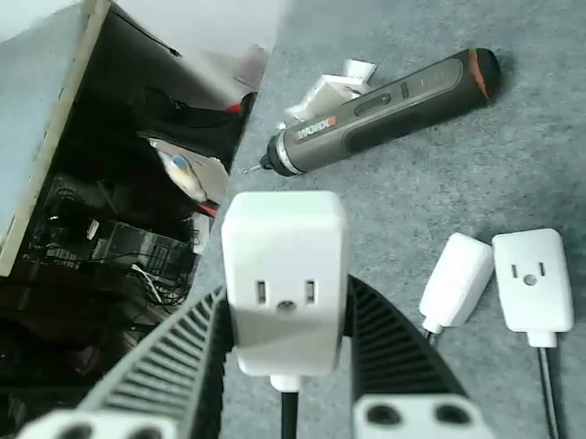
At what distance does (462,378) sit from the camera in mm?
231

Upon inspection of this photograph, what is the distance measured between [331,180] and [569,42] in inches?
6.79

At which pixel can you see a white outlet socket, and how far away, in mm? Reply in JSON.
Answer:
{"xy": [285, 275], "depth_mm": 103}

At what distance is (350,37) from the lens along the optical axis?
35.5 cm

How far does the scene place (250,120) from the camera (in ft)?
1.370

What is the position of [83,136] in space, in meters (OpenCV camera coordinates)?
(-0.661, -0.266, 1.322)

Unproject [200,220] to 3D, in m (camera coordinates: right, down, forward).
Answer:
(-0.369, 0.003, 1.670)

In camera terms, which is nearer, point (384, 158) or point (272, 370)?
point (272, 370)

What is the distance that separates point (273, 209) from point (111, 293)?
1.632m

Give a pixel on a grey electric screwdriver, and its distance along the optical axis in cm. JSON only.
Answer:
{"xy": [385, 109], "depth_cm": 27.2}

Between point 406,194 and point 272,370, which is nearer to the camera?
point 272,370

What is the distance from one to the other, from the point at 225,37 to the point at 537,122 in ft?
2.888

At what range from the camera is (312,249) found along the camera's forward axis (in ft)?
0.327

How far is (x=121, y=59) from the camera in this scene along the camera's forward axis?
1121mm

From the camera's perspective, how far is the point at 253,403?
32.0 centimetres

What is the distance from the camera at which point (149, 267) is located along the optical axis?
161.2 centimetres

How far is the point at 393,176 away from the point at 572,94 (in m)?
0.112

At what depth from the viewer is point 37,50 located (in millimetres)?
1128

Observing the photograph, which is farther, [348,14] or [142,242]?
[142,242]
